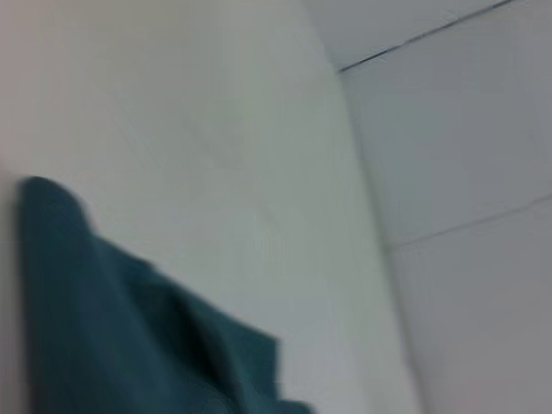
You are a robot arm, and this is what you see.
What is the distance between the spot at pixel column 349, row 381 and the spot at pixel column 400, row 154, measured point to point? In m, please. Approximately 0.562 m
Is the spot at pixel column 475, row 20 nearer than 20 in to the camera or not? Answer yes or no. No
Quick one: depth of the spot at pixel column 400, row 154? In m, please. Approximately 1.153 m
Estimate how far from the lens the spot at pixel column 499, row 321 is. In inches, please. Approximately 38.1 in
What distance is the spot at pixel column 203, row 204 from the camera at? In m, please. Approximately 0.478 m
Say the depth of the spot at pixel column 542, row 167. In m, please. Approximately 1.039 m
